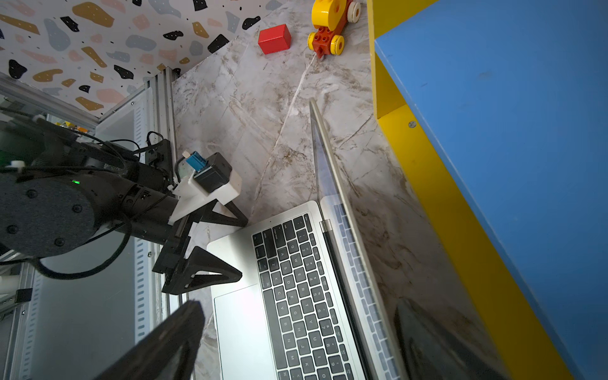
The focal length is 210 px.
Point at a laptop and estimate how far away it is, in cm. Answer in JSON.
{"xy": [302, 325], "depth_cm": 29.0}
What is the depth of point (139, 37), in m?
0.495
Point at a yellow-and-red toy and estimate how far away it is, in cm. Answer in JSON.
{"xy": [328, 44], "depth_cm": 36.3}
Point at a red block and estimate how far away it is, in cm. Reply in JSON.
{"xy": [273, 41], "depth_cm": 41.6}
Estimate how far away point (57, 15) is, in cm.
42.6
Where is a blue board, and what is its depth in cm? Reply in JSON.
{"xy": [497, 69], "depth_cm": 15.3}
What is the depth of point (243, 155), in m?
0.404
